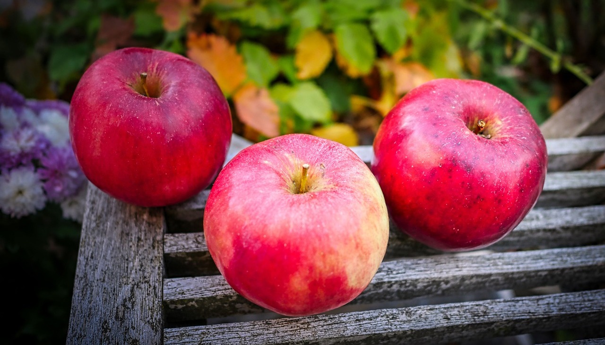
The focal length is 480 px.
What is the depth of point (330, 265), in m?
0.216
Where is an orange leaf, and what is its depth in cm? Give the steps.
Pixel: (218, 60)
Edge pixels: (190, 32), (241, 83)
Span in the image = sqrt((241 - 190)^2 + (83 - 32)^2) = 72 px
Actual span ≈ 5.7 cm
Depth = focal length * actual span / span in the image = 480 * 5.7 / 72 = 38.0 cm
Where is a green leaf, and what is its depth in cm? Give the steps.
Pixel: (356, 45)
Edge pixels: (343, 23), (369, 70)
Span in the image = sqrt((369 - 343)^2 + (70 - 23)^2) = 54 px
Actual span ≈ 4.5 cm
Depth = focal length * actual span / span in the image = 480 * 4.5 / 54 = 40.0 cm
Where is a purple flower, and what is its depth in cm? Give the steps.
Pixel: (60, 173)
Edge pixels: (58, 147), (62, 200)
Span in the image = sqrt((62 - 58)^2 + (200 - 147)^2) = 53 px
Actual span ≈ 3.2 cm
Depth = focal length * actual span / span in the image = 480 * 3.2 / 53 = 29.0 cm
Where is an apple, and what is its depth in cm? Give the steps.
Pixel: (296, 225)
Edge pixels: (214, 183), (377, 265)
Span in the image = sqrt((377 - 214)^2 + (265 - 183)^2) = 182 px
Actual span ≈ 8.5 cm
Depth = focal length * actual span / span in the image = 480 * 8.5 / 182 = 22.4 cm
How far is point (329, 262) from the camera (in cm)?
21.5
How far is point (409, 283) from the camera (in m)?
0.274
